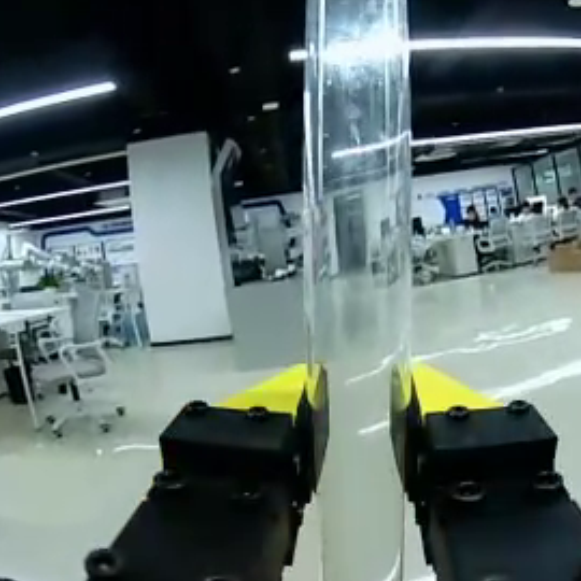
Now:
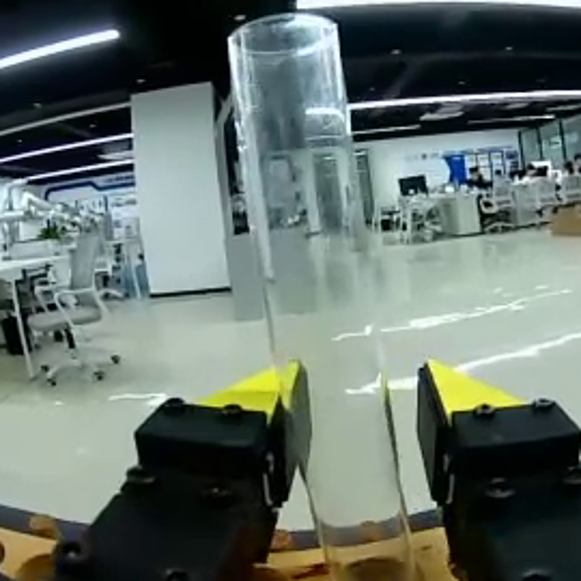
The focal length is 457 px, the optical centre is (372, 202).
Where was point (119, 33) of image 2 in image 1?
[115, 84]
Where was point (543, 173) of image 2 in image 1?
[538, 209]
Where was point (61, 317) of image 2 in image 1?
[65, 369]
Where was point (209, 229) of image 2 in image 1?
[209, 277]
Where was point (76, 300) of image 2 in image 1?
[79, 352]
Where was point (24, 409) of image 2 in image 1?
[32, 460]
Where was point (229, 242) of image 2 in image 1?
[229, 291]
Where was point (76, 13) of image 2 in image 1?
[73, 65]
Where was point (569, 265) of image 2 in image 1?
[567, 302]
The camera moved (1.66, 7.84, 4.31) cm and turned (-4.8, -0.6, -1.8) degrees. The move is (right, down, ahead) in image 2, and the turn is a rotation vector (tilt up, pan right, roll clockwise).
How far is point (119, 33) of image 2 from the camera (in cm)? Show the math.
Match in image 1: (115, 84)
Lens distortion: too large to triangulate
Depth by eye ≈ 347.8 cm
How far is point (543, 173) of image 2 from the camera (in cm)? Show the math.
Match in image 1: (538, 209)
Lens distortion: too large to triangulate
Depth by eye ≈ 565.9 cm
